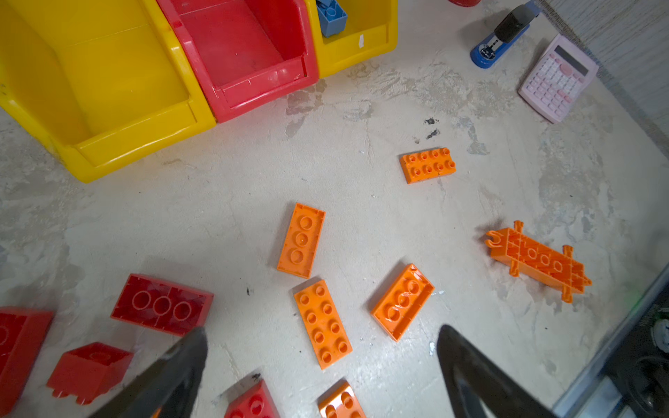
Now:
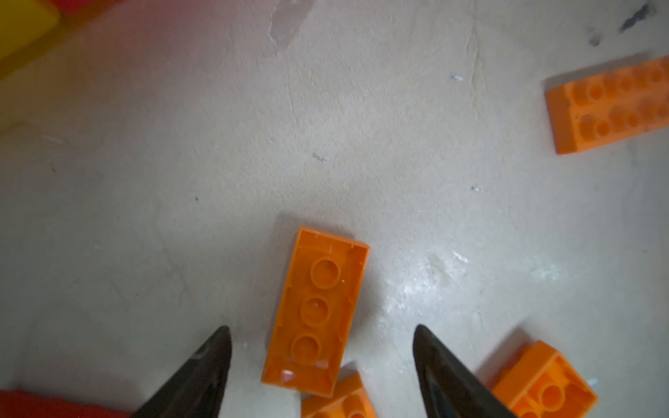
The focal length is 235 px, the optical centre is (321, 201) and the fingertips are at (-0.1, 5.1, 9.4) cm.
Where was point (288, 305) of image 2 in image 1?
[289, 235]
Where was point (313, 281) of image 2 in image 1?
[301, 226]
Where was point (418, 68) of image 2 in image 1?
[345, 148]
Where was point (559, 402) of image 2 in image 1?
[418, 291]
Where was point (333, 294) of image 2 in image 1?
[310, 232]
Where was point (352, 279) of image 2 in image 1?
[318, 225]
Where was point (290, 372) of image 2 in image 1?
[289, 266]
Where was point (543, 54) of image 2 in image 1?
[396, 145]
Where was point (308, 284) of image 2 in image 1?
[299, 227]
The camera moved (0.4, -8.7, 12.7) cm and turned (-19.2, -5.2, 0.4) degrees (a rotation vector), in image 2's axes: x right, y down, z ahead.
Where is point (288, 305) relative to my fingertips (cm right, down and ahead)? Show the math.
Match in image 1: (289, 235)
Lens distortion: small
With the camera's turn undone = (289, 235) rotated by (19.2, 5.2, -0.4) degrees = (311, 156)
Parallax in y = 156 - 305 = -149 px
Pixels from centre = 156 - 201 = -45 px
Depth = (focal length * move down - pixels from centre * move ahead) / parallax = (235 * (-8.7) - (-45) * 12.7) / (-149) = (-2044.5 - (-571.5)) / (-149) = -1473 / (-149) = 9.9 cm
Right of the camera ≈ -1.4 cm
Down from the camera ≈ 4.1 cm
From the fingertips = (right, down, depth) - fingertips = (-1.4, 4.1, 9.9) - (-0.1, 5.1, 9.4) = (-1.3, -1.0, 0.5) cm
Between the fingers? maybe
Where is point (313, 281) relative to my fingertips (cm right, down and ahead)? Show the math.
Match in image 1: (301, 226)
Lens distortion: small
With the camera's turn undone = (301, 226) rotated by (19.2, 5.2, -0.4) degrees = (322, 146)
Parallax in y = 146 - 281 = -135 px
Pixels from centre = 146 - 201 = -55 px
Depth = (focal length * move down - pixels from centre * move ahead) / parallax = (235 * (-8.7) - (-55) * 12.7) / (-135) = (-2044.5 - (-698.5)) / (-135) = -1346 / (-135) = 10.0 cm
Right of the camera ≈ -0.4 cm
Down from the camera ≈ 3.2 cm
From the fingertips = (right, down, depth) - fingertips = (-0.4, 3.2, 10.0) - (-0.1, 5.1, 9.4) = (-0.3, -1.9, 0.6) cm
Between the fingers? maybe
